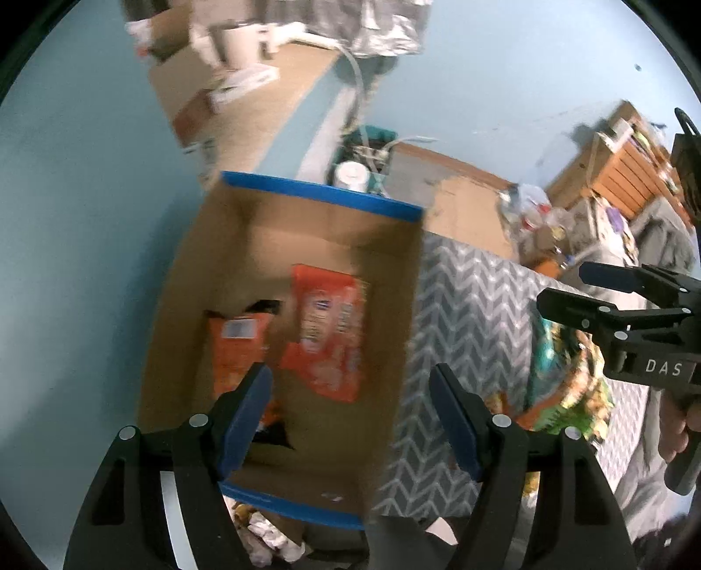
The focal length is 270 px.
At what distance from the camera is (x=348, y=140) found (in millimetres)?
1160

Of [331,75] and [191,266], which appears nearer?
[191,266]

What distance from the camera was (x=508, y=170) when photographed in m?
1.193

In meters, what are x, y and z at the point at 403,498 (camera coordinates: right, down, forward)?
(0.070, 0.258, 0.263)

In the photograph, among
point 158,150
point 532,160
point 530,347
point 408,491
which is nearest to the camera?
point 158,150

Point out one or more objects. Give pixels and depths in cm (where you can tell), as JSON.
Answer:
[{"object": "wooden shelf", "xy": [631, 162]}, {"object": "cardboard box", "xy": [385, 272], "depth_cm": 34.2}]

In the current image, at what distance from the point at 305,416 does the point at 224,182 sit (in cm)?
28.2

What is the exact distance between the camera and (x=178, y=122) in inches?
12.01

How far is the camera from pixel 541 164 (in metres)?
1.051

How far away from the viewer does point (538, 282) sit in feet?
1.197

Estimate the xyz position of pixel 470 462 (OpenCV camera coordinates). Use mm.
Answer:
(38, 52, 65)

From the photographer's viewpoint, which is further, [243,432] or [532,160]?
[532,160]

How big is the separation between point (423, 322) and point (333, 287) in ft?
0.405

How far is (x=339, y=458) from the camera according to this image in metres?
0.271

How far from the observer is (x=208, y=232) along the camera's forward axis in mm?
262

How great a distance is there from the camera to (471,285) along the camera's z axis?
13.90 inches

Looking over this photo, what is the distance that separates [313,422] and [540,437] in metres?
0.263

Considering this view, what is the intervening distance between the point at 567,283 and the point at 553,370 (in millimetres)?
986
